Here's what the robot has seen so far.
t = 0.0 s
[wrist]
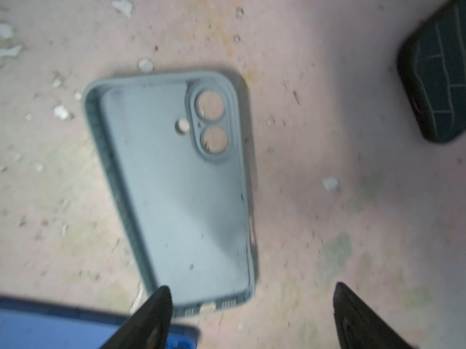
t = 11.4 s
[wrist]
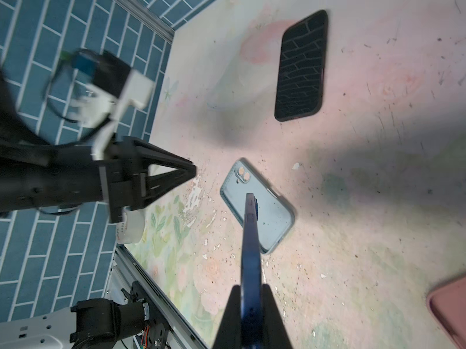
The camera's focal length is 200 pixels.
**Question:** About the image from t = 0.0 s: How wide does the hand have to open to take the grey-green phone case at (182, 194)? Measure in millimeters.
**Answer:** 81 mm

